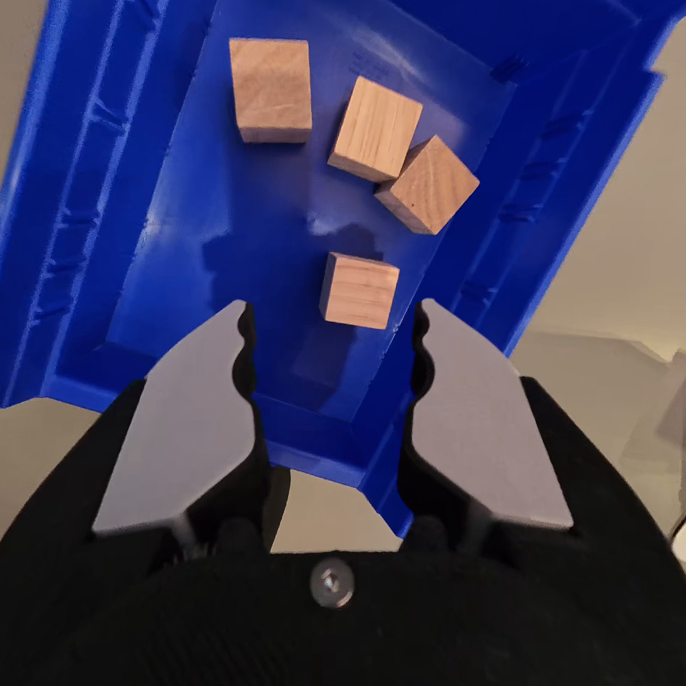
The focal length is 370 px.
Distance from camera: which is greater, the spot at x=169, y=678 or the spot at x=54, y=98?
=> The spot at x=54, y=98
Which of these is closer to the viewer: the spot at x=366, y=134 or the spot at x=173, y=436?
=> The spot at x=173, y=436
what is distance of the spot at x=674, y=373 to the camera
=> 37.3 centimetres
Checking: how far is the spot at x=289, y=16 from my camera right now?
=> 20.2 centimetres
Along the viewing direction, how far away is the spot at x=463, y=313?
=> 21.3 centimetres
